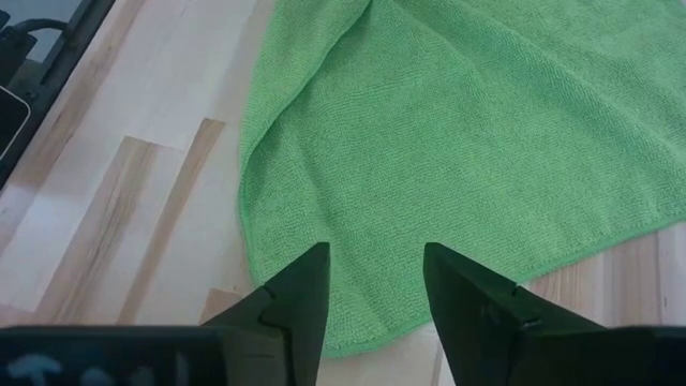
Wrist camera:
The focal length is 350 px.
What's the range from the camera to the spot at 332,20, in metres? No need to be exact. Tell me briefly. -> Looking through the camera, the spot at 332,20 is about 0.25 metres away.
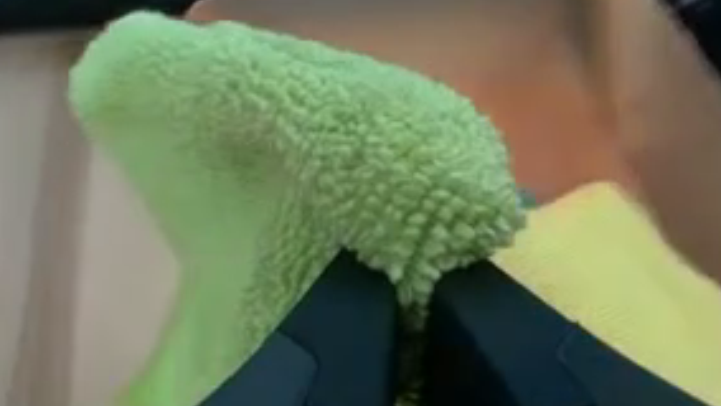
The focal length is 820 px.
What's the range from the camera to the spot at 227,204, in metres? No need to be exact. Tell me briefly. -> Looking through the camera, the spot at 227,204 is about 0.13 metres away.
